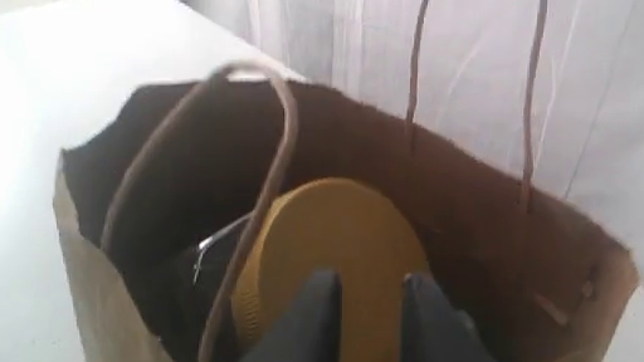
The distance separating the bag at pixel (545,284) from the fingertips is 21.0 centimetres.
